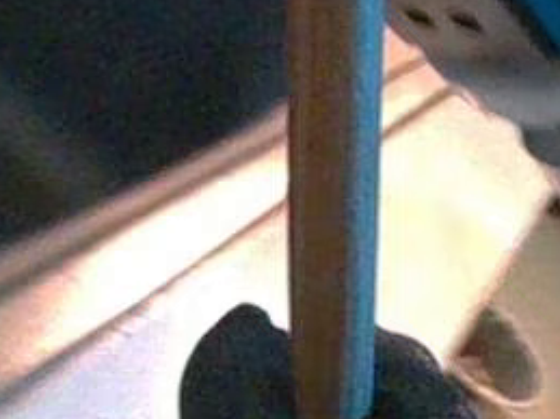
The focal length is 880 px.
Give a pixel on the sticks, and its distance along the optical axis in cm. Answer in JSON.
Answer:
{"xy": [331, 91], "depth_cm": 7.9}

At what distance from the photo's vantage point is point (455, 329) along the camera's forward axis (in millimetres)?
269

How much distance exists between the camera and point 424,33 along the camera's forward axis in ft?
0.48

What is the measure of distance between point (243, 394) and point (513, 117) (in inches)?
3.63

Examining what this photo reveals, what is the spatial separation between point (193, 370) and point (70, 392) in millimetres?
99

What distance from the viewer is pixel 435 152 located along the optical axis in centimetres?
34.4

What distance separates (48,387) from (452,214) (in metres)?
0.18

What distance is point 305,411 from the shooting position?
0.253ft

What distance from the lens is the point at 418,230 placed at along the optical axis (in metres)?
0.30

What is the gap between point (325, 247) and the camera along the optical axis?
0.08 metres

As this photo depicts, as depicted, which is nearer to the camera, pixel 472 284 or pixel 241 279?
pixel 241 279

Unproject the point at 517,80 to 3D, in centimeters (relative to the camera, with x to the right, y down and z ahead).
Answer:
(3.7, -2.0, 14.3)

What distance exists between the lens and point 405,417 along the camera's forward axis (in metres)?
0.07

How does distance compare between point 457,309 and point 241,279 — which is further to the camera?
point 457,309

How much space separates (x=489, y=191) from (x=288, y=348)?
0.27 m

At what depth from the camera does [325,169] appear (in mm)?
79

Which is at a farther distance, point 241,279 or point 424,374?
point 241,279

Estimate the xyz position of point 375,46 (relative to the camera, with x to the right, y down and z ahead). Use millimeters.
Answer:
(8, -14, 81)
